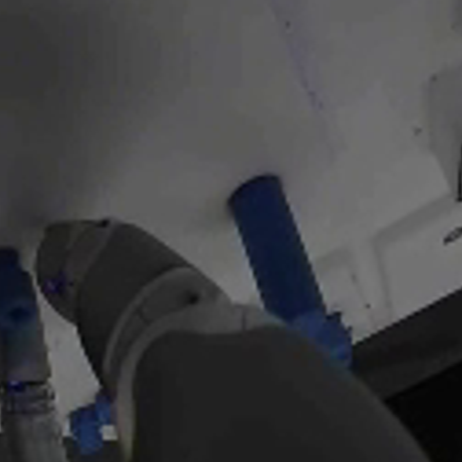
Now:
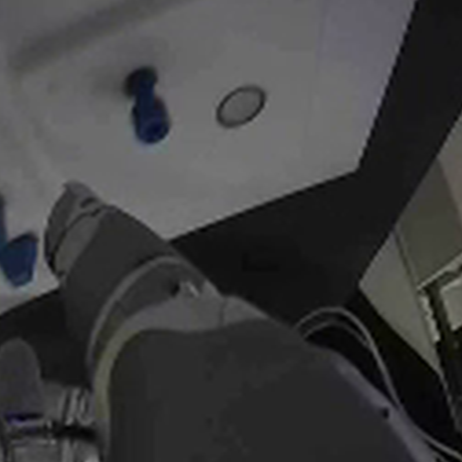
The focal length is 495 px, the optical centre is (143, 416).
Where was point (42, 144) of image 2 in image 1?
[381, 274]
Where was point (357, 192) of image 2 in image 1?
out of view
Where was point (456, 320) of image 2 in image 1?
out of view
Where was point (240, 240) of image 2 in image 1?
out of view
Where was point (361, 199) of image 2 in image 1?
out of view
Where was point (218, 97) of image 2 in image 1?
out of view
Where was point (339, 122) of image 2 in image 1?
out of view
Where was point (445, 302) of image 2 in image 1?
out of view
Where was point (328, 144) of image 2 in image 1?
out of view
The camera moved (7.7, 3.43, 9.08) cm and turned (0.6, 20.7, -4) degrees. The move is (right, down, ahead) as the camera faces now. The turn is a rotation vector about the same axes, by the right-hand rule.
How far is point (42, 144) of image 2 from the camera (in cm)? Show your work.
Match in image 1: (381, 274)
Lens distortion: too large to triangulate
Depth by eye ≈ 18.2 cm
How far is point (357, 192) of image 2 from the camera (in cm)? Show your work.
Match in image 1: out of view, so can't triangulate
Depth by eye ≈ 31.8 cm
